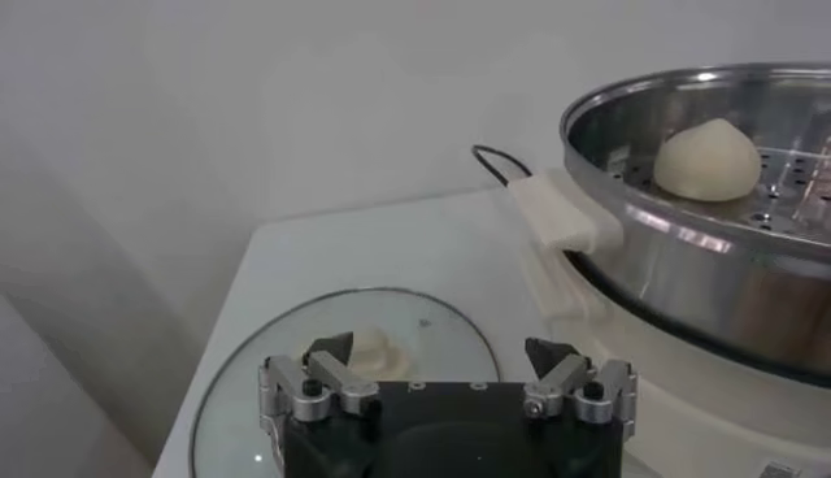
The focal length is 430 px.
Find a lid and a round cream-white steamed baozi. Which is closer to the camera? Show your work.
Lid: pixel (420, 342), depth ≈ 42.9 cm
Round cream-white steamed baozi: pixel (708, 163), depth ≈ 31.9 cm
Compare the depths: 31.9 < 42.9
Closer: round cream-white steamed baozi
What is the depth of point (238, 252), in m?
0.689
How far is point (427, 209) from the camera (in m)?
0.647
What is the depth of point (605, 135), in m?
0.353
